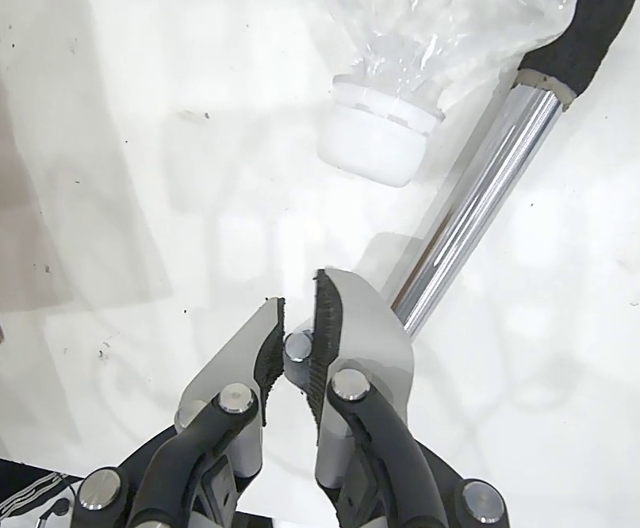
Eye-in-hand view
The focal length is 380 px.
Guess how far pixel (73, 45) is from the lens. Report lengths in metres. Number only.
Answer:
0.166
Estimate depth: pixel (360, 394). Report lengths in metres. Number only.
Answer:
0.084
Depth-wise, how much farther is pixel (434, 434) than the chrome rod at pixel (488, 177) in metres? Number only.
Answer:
0.035
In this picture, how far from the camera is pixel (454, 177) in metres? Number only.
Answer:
0.134
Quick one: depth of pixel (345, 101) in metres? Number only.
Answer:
0.105
